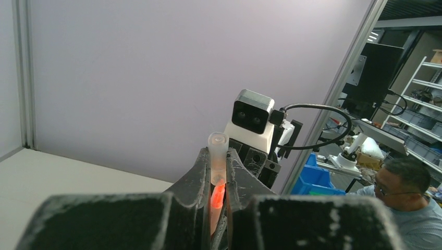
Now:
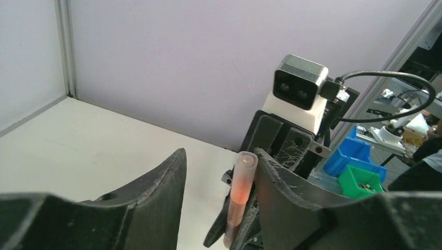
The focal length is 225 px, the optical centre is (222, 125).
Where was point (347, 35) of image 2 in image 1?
[290, 76]
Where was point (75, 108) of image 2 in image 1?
[32, 159]
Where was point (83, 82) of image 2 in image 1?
[42, 131]
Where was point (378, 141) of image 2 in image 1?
[337, 168]
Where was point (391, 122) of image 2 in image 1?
[345, 149]
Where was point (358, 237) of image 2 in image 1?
on the gripper
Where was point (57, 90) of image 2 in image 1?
[12, 141]
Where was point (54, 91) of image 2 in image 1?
[9, 142]
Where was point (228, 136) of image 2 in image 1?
hidden
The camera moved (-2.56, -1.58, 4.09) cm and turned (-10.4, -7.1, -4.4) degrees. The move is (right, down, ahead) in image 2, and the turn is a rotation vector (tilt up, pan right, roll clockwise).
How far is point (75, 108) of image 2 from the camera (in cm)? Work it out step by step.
Match in image 1: (32, 159)
Lens distortion: small
With the camera's turn undone = (32, 159) rotated by (10.4, 7.1, 4.4) degrees = (76, 104)
Parallax in y = 104 - 108 = -4 px, too small to triangulate
Depth by eye ≈ 80.3 cm
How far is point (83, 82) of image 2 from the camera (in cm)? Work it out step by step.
Match in image 1: (42, 131)
Lens distortion: small
With the camera's turn undone = (42, 131) rotated by (10.4, 7.1, 4.4) degrees = (83, 79)
Parallax in y = 79 - 82 = -3 px, too small to triangulate
Depth by eye ≈ 85.8 cm
